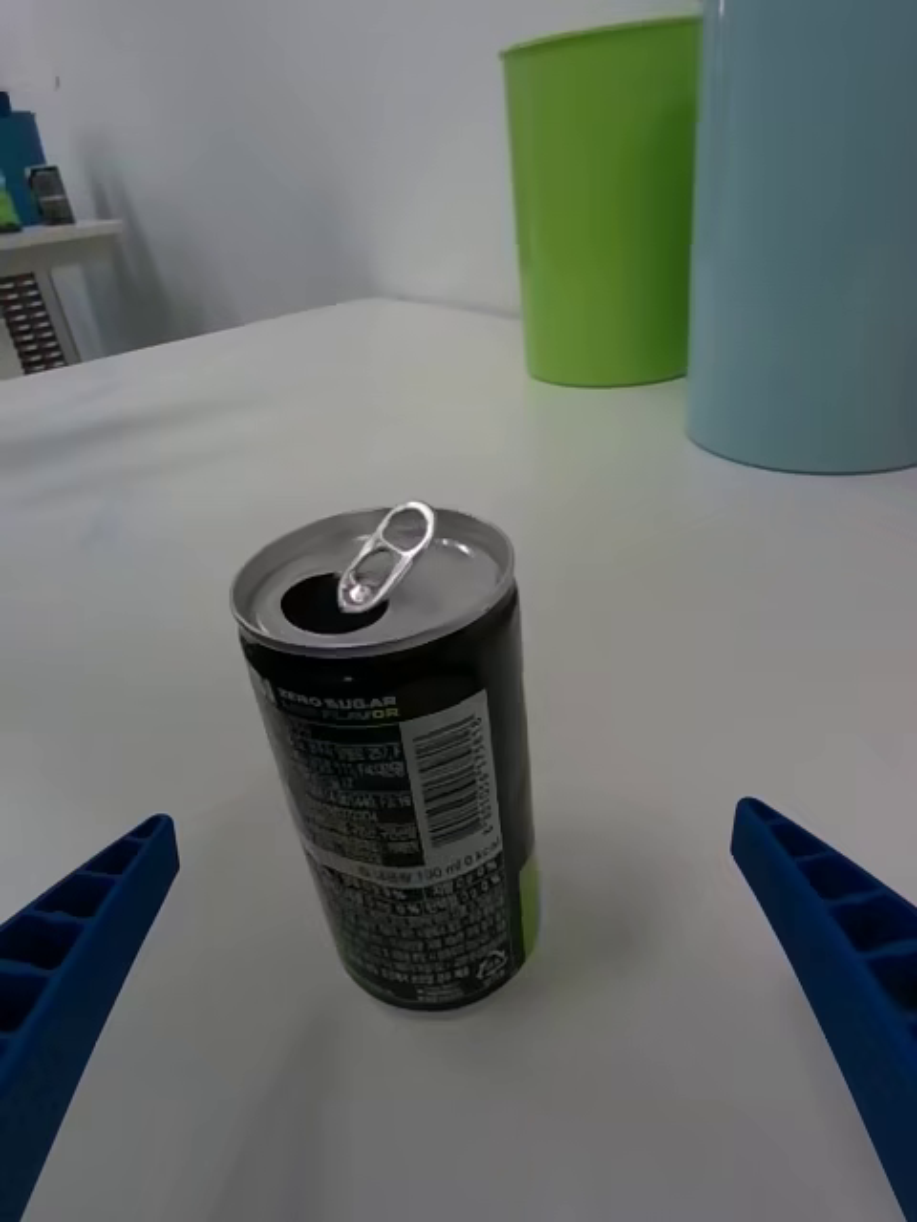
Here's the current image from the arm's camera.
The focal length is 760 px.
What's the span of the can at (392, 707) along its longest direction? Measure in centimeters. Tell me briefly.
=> around 11 cm
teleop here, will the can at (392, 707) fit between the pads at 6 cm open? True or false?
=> true
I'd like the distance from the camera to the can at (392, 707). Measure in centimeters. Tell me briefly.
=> The camera is 12 cm from the can at (392, 707).
